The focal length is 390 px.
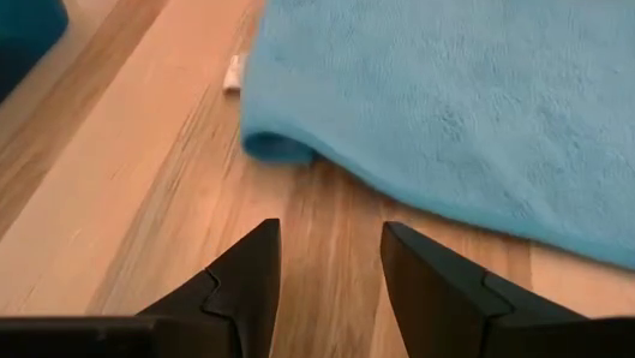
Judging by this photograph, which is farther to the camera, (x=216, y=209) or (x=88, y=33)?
(x=88, y=33)

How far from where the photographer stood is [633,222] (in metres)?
0.133

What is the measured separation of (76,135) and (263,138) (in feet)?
0.273

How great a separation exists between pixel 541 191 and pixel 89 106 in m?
0.188

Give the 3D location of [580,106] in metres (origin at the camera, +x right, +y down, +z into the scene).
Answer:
(0.105, -0.029, 0.159)

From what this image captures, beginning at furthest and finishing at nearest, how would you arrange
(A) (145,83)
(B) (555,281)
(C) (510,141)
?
1. (A) (145,83)
2. (C) (510,141)
3. (B) (555,281)

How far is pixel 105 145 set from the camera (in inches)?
6.16

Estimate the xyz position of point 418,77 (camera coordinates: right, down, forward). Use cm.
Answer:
(4.3, -4.4, 16.8)

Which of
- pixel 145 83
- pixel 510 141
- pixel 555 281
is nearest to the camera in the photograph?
pixel 555 281

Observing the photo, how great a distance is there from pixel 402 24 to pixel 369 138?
73 mm

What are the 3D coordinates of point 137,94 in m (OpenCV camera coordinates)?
(-0.082, -0.038, 0.171)

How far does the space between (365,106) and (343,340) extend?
3.44 inches

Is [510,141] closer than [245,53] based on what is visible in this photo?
Yes

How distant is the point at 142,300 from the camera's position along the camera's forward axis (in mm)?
124

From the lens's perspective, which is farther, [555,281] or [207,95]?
[207,95]

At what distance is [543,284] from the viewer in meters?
0.124

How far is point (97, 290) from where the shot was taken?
0.413 ft

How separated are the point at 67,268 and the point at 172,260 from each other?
3.7cm

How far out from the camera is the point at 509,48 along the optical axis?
0.581ft

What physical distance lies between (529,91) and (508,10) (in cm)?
5.4

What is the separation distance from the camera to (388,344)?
0.116 meters

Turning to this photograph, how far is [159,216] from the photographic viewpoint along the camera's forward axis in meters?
0.139

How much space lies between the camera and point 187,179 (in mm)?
147
